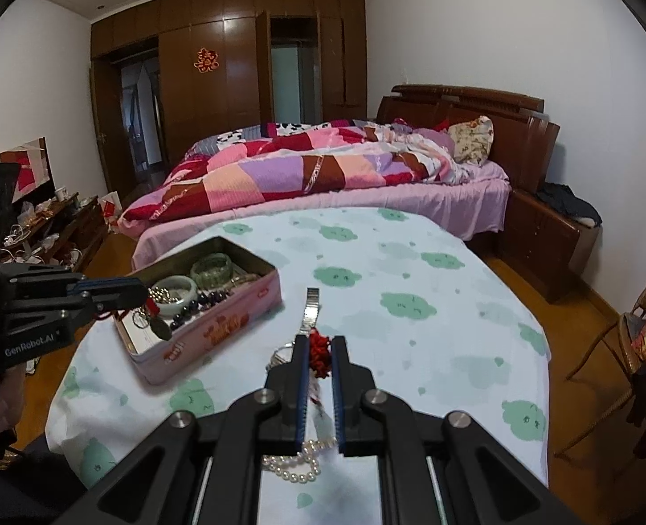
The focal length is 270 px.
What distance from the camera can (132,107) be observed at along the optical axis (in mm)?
3082

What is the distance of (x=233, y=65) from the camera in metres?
2.517

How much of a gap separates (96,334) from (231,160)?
3.481 ft

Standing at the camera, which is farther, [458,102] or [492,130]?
[458,102]

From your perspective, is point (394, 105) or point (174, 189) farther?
point (394, 105)

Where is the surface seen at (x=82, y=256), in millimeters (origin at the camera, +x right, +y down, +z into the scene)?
(-1798, -69, 1456)

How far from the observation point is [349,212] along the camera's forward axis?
0.538 meters

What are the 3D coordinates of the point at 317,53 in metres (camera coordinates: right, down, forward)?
(-0.049, -2.585, 2.641)

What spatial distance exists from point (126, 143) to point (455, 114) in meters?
4.179

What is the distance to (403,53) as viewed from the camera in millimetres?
2258

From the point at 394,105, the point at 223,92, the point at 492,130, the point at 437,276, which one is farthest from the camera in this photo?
the point at 223,92

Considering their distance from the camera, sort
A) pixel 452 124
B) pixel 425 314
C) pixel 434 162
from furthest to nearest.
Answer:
1. pixel 452 124
2. pixel 434 162
3. pixel 425 314

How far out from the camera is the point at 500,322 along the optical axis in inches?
10.91

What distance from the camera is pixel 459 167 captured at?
129.9cm

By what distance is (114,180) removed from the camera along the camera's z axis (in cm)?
267.8

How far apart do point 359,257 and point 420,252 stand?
10.0cm

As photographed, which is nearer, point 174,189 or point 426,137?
point 174,189

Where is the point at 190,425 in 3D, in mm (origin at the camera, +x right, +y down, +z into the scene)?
(-37, 45, 59)

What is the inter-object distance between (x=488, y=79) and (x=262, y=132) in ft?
6.125

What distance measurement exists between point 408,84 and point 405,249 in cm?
284.3

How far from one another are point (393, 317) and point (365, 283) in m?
0.072

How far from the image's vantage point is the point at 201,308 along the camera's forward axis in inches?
12.50

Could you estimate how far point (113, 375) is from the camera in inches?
8.56
